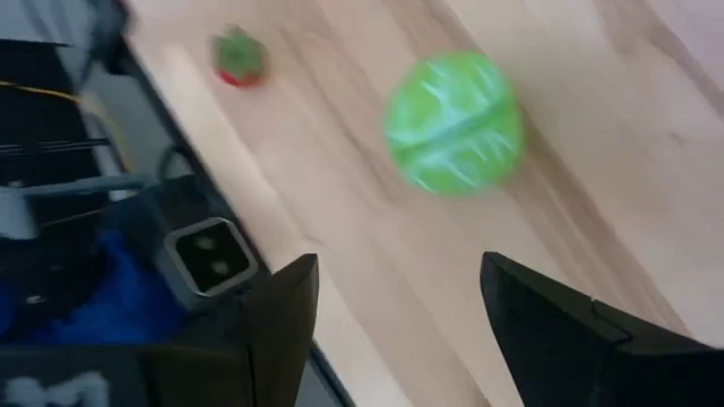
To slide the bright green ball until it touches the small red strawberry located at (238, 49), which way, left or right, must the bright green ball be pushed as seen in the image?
left

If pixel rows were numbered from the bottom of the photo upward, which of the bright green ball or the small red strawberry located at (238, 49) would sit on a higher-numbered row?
the small red strawberry

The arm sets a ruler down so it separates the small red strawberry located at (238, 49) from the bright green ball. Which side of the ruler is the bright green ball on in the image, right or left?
right

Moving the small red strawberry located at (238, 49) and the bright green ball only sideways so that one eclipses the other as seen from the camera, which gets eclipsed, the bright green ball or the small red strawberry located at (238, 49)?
the small red strawberry

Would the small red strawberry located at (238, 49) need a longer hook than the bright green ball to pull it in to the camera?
yes

